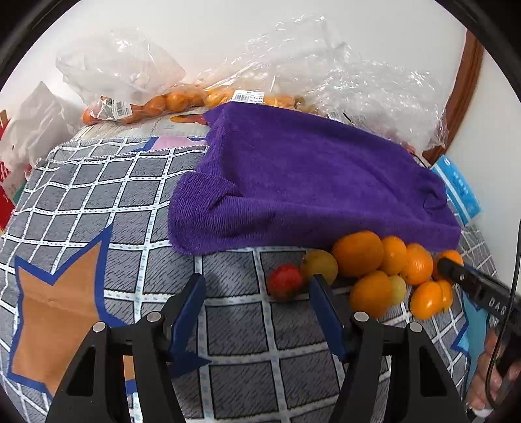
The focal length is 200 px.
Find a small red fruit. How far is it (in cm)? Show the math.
Location: (286, 281)
Edge pixels: (271, 296), (298, 268)
Size in pixels = √((298 − 271)² + (296 − 268)²) = 39 px
Real size ≈ 2.3 cm
Distance = focal length × real size ÷ size in pixels = 200 × 2.3 ÷ 39 = 11.8 cm
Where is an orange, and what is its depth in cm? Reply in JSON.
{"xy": [359, 253], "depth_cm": 12.3}
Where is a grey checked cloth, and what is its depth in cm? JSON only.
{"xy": [272, 369], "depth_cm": 9.2}
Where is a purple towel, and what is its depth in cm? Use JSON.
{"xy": [279, 176], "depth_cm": 19.8}
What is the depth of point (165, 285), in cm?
11.3
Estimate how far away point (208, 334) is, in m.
0.100
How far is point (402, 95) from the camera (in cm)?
22.5
